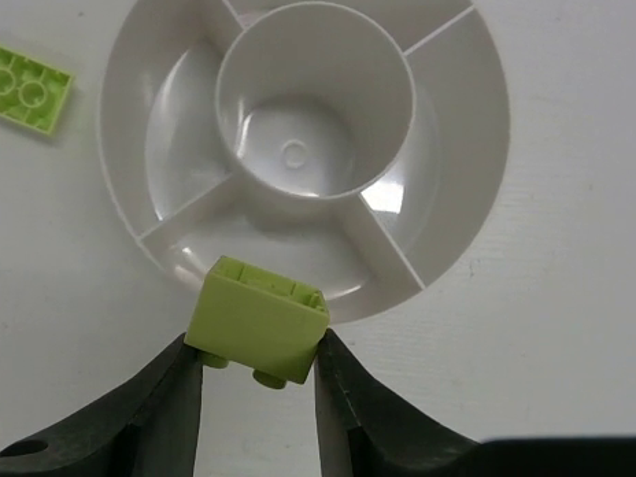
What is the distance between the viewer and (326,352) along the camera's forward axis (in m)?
0.121

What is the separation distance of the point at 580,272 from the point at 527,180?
5.8 cm

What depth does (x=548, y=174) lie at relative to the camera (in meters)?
0.303

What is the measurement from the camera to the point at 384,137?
0.198m

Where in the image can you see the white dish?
(152, 104)

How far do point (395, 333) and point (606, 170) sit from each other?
5.73 inches

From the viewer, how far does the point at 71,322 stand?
10.65 inches

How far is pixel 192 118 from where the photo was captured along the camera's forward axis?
26.7 centimetres

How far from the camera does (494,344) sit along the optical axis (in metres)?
0.296

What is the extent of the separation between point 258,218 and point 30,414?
0.157 metres

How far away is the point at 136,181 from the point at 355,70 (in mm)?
92

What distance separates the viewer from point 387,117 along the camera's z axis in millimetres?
195

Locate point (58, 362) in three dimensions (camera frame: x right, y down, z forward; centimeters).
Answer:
(-13.5, 6.4, 26.9)

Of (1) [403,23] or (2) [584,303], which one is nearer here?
(1) [403,23]

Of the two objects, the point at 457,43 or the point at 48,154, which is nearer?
the point at 457,43

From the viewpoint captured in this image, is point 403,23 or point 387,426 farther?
point 403,23

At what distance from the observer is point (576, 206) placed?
304 mm

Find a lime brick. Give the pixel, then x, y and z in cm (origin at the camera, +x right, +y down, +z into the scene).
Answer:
(257, 320), at (-1.5, 2.0, 12.9)

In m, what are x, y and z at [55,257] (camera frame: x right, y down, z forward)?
(-0.136, 0.009, 0.271)
